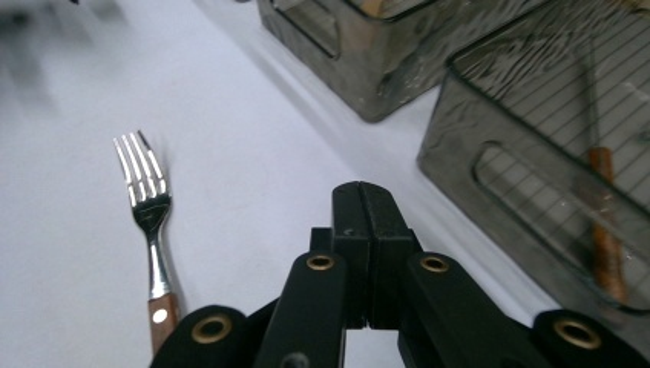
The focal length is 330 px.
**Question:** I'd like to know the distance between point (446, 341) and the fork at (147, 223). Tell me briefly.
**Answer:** 18.7 centimetres or so.

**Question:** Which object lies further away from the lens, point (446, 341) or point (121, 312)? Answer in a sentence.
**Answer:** It's point (121, 312).

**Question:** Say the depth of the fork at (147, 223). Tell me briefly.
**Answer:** 19.3 centimetres from the camera.

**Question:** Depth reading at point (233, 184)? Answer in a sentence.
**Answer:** That's 20.7 centimetres.

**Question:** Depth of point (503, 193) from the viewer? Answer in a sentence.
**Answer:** The depth is 19.2 centimetres.

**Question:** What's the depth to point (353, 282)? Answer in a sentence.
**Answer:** I'd say 7.5 centimetres.

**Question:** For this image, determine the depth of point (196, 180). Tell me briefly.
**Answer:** Estimated at 21.0 centimetres.

